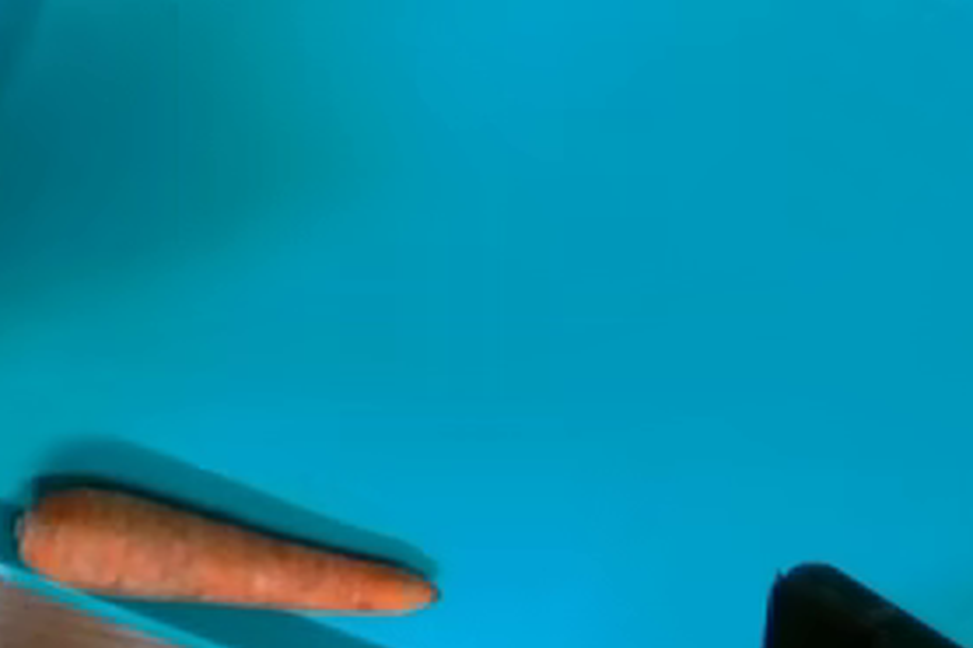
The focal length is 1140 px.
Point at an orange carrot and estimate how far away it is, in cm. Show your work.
Location: (110, 541)
Endpoints: (23, 525), (421, 605)
Size in pixels = sqrt((421 - 23)^2 + (605 - 525)^2) = 406 px
Real size: about 12.5 cm
Depth = focal length * real size / size in pixels = 1140 * 12.5 / 406 = 35.1 cm
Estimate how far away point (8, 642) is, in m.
0.355
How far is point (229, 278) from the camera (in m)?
0.334
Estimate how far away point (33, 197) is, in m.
0.320
